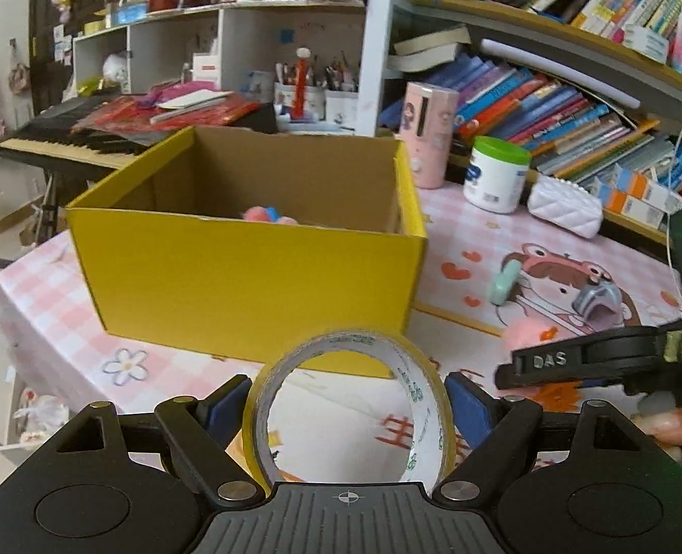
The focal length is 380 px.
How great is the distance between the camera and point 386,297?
0.225 metres

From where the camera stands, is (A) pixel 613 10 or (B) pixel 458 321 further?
(A) pixel 613 10

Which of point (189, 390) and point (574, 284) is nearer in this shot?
point (189, 390)

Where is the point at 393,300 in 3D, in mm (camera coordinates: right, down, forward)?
(31, 14, 226)

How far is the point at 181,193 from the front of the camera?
37.9 centimetres

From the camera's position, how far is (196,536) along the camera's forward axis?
4.6 centimetres

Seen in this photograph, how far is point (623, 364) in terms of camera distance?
15.1 centimetres

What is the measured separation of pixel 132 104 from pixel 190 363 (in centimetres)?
75.0

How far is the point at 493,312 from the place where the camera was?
34.4 centimetres

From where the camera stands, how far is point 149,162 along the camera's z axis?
30.3cm

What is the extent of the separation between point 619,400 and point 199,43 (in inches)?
53.71

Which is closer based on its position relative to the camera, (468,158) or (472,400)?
(472,400)

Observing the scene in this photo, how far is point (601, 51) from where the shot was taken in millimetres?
461

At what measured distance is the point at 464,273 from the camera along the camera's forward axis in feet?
1.294

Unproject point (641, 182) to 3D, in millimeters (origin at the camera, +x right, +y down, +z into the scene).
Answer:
(520, -170, 492)

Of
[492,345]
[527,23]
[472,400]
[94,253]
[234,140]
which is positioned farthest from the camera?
[527,23]

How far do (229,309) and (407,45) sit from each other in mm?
598

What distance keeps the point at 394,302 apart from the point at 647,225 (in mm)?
605

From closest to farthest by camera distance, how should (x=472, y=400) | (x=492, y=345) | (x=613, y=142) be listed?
(x=472, y=400) < (x=492, y=345) < (x=613, y=142)

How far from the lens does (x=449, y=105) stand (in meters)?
0.512

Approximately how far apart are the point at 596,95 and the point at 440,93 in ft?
1.019

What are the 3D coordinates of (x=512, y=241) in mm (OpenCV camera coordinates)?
(228, -48, 472)

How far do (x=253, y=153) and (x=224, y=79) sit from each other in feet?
1.882
